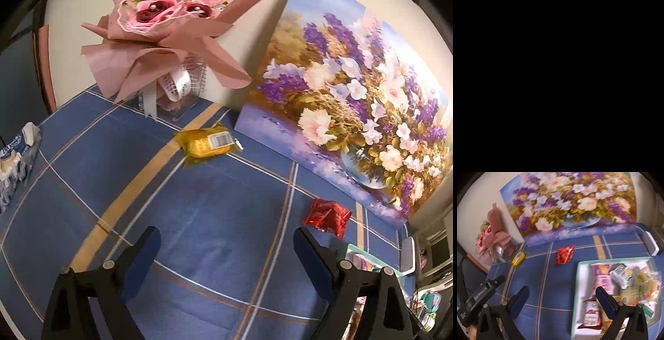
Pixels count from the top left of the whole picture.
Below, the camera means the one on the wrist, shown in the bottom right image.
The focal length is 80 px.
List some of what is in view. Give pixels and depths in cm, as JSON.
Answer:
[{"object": "yellow packet", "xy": [519, 258], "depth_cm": 34.6}, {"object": "white box", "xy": [578, 275], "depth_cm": 21.7}, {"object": "red packet", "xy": [564, 256], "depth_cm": 24.3}]

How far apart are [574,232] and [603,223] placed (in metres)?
0.134

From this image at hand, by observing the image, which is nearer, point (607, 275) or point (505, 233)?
point (607, 275)

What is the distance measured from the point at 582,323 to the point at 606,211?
0.384 metres

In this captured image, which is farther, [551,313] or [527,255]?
[527,255]

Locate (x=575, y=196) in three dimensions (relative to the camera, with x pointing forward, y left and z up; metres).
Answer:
(0.211, -0.050, 0.241)

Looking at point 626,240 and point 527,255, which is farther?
point 527,255

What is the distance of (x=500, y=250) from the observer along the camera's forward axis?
1.018 feet

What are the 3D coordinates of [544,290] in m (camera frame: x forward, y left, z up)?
(0.249, 0.056, -0.093)

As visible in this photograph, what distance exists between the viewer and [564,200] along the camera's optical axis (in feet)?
0.746

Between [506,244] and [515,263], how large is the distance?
0.406ft

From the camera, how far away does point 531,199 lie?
228 millimetres

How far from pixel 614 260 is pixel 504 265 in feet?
1.904

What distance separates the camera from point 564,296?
0.723 feet

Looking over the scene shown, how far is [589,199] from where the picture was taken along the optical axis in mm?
207

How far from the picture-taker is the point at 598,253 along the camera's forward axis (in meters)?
0.263

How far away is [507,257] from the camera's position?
1.414ft

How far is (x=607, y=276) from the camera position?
0.572 ft
